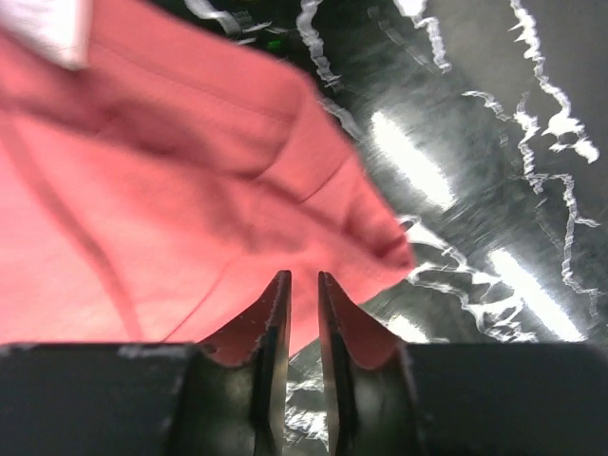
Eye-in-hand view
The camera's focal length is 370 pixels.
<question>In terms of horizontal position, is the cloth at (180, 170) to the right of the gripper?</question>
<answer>No</answer>
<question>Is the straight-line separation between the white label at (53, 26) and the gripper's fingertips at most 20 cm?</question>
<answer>Yes</answer>
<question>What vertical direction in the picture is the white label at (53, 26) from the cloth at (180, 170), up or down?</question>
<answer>up</answer>
